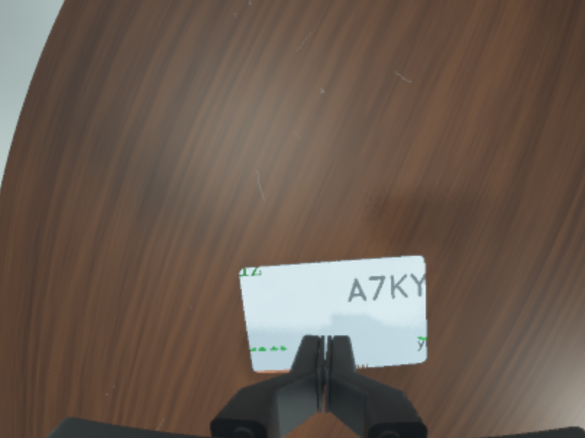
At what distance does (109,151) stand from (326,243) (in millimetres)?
118

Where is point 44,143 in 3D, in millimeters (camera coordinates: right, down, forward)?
(-136, -43, 201)

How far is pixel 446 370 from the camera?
7.42 inches

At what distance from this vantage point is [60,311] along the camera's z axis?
21.0 cm

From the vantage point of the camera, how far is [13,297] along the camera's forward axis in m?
0.214

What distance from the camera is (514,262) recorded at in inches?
7.07

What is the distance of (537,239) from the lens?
17.7cm

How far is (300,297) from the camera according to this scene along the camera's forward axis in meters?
0.192

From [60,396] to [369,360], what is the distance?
190 mm

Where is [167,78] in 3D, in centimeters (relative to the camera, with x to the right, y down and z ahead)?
(-6.1, -6.8, 19.0)

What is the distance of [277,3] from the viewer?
180mm

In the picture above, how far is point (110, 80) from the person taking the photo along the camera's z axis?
0.634 feet

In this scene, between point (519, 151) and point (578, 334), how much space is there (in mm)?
104
